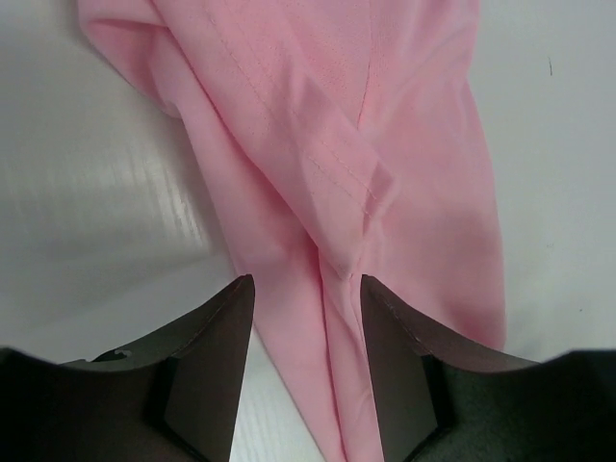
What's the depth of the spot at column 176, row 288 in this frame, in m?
0.152 m
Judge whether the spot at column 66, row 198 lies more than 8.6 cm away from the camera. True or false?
true
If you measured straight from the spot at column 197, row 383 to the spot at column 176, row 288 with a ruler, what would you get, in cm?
8.2 cm
